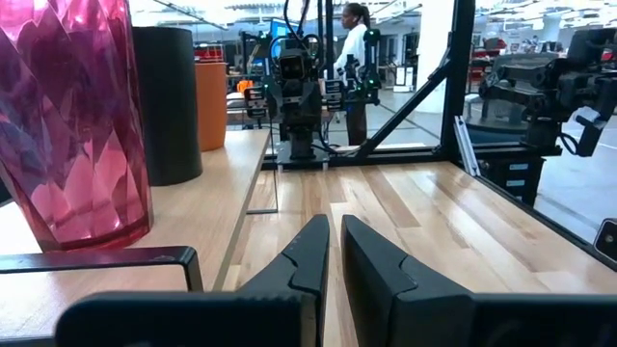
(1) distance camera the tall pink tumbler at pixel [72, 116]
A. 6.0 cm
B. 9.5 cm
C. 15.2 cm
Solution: C
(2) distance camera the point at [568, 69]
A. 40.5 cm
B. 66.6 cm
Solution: B
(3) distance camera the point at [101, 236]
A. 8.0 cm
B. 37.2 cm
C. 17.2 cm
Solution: C
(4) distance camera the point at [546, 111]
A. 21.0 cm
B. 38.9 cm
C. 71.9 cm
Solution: C
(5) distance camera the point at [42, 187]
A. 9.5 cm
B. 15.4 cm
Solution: B
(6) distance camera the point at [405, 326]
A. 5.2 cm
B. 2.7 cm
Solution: A
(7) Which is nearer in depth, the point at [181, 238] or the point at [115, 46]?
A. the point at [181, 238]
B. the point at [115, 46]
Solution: B
